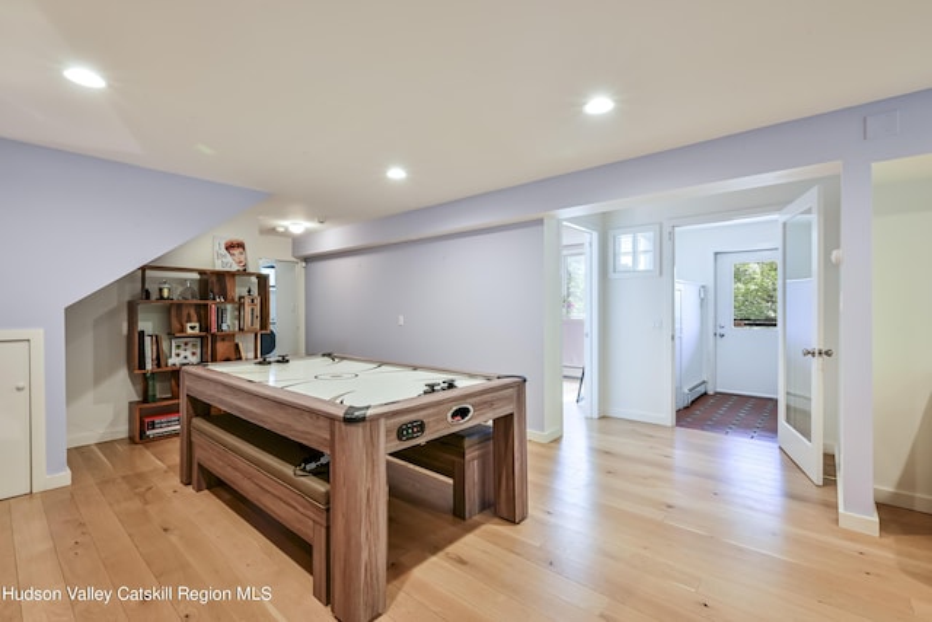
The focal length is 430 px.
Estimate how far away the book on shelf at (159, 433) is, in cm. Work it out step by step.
Opposite edges: (142, 435), (179, 431)
Actual size: about 34.3 cm
Apparent size = sqrt((179 - 142)^2 + (435 - 431)^2) = 37 px
Depth = focal length * actual size / apparent size = 430 * 34.3 / 37 = 398.6 cm
